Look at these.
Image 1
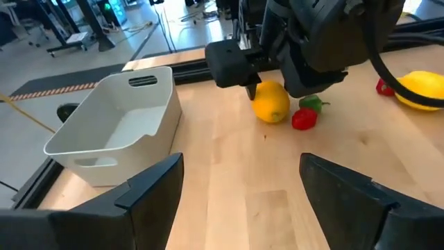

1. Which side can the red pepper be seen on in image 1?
right
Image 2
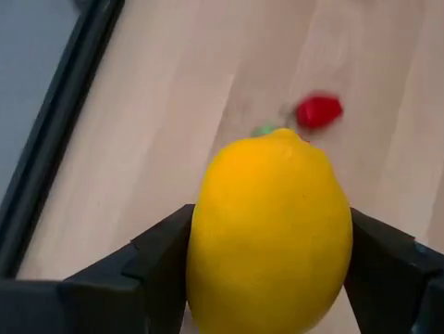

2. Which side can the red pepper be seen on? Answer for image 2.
right
